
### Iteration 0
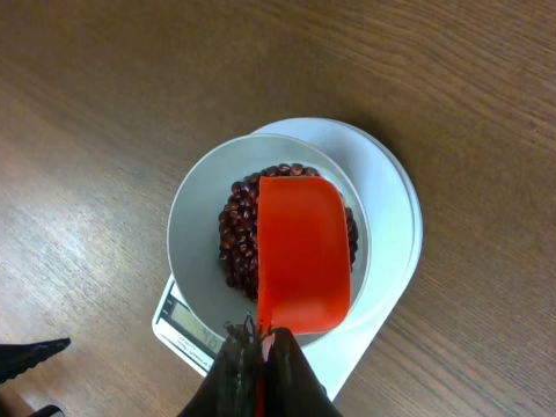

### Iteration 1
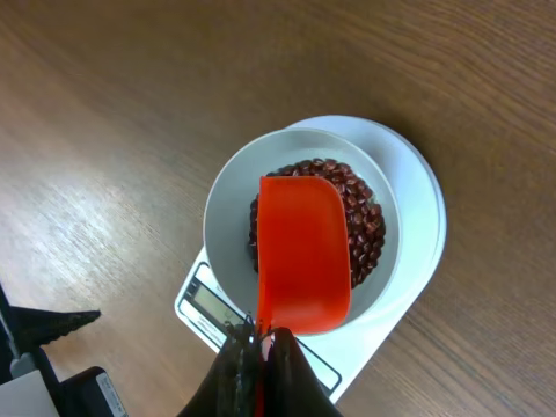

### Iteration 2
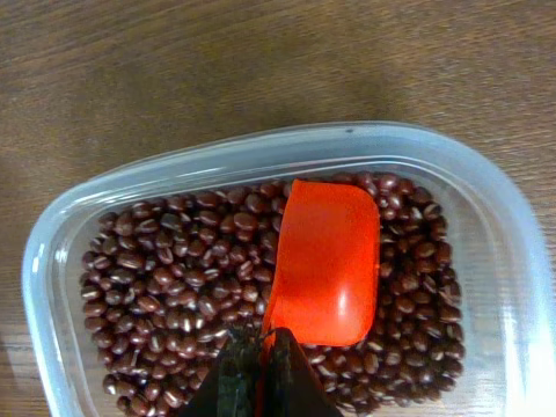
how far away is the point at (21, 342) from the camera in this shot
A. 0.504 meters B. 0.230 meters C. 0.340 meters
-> B. 0.230 meters
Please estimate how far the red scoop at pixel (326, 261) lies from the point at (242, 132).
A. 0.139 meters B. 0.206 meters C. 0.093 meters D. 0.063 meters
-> C. 0.093 meters
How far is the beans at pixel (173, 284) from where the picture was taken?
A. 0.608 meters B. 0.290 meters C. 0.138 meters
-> C. 0.138 meters
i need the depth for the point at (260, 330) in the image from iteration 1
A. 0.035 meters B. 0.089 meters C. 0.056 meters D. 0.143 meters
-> B. 0.089 meters
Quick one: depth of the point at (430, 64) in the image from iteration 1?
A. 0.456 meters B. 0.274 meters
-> B. 0.274 meters
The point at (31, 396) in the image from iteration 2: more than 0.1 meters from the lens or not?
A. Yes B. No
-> A. Yes
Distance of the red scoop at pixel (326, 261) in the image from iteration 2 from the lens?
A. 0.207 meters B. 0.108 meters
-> B. 0.108 meters
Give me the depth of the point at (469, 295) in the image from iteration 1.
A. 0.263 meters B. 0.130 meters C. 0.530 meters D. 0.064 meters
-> A. 0.263 meters
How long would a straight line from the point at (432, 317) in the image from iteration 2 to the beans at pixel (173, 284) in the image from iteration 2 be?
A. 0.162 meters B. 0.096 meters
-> B. 0.096 meters
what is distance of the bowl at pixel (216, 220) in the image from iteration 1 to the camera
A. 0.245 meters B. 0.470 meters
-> A. 0.245 meters
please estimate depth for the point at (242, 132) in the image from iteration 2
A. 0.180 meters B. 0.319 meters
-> A. 0.180 meters
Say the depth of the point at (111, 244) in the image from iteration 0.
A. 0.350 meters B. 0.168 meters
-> A. 0.350 meters
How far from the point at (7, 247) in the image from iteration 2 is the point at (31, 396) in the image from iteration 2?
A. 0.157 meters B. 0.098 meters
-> B. 0.098 meters
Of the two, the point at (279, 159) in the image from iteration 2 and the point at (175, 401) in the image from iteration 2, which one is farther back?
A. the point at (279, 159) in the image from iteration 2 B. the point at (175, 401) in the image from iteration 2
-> B. the point at (175, 401) in the image from iteration 2
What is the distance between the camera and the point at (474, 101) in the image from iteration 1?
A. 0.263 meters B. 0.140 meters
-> A. 0.263 meters
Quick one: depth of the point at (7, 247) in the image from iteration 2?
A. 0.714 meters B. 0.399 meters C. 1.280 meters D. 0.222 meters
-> D. 0.222 meters
